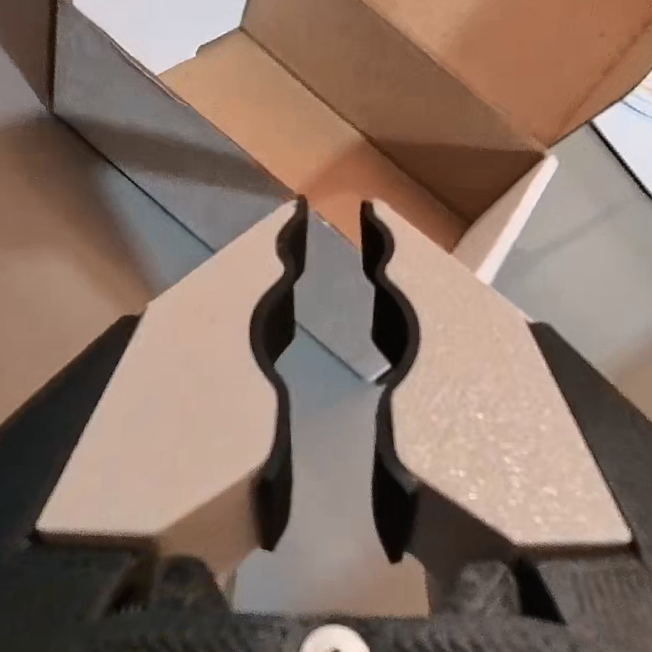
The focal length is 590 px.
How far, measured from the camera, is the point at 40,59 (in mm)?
214

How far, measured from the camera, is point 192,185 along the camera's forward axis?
18.9 cm

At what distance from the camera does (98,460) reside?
75mm

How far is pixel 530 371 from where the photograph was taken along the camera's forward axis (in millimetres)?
86

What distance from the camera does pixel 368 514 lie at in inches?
7.53

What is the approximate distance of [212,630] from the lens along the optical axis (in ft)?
0.184

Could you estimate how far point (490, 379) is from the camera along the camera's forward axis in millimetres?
84
